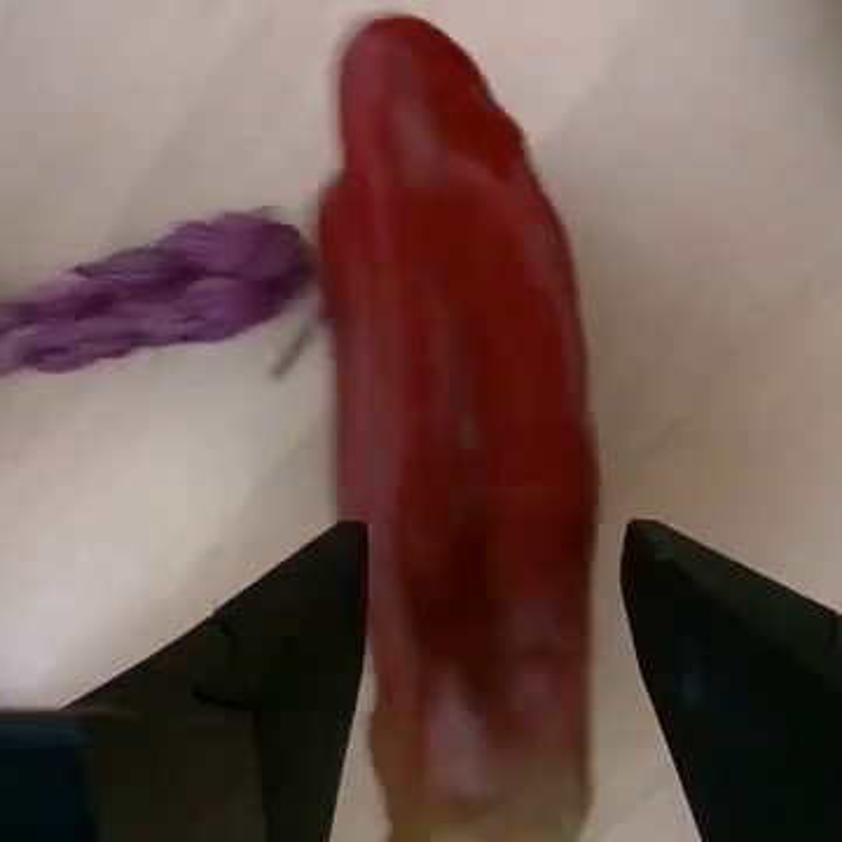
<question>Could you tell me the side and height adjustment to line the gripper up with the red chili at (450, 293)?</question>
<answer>left: 0.2 inches, up: 1.5 inches</answer>
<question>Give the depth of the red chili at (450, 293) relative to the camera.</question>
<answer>3.8 inches</answer>
